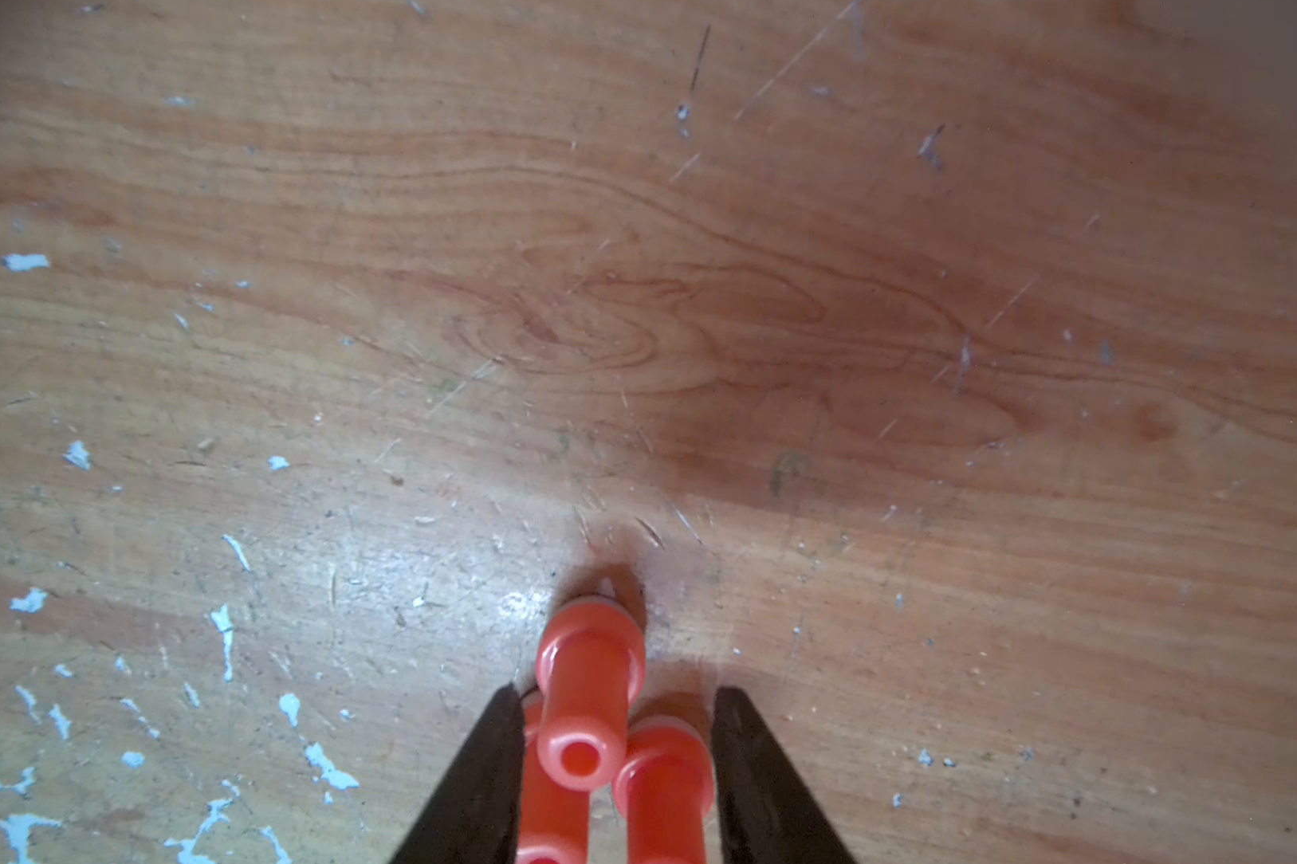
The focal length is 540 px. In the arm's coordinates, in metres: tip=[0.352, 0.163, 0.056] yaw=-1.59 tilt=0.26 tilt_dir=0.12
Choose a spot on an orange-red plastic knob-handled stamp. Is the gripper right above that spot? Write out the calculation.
Orange-red plastic knob-handled stamp: pixel (591, 665)
Where the gripper would land: (629, 611)
Error right in the image ≈ -0.008 m
Error up in the image ≈ -0.004 m
Image right, in the arm's axes = (cos(yaw), sin(yaw)) = (cos(-1.59), sin(-1.59)) = (-0.019, -1.000)
Image up, in the arm's axes = (-sin(yaw), cos(yaw)) = (1.000, -0.019)
Move = error right · image right + error up · image up = -0.008 · (-0.019, -1.000) + (-0.004) · (1.000, -0.019) = (-0.004, 0.008) m
New position = tip + move = (0.352, 0.163) + (-0.004, 0.008) = (0.348, 0.171) m
Distance to move = √((-0.004)² + 0.008²) = 0.009 m
Lined up (within 0.02 m)? 0.009 < 0.02, so yes
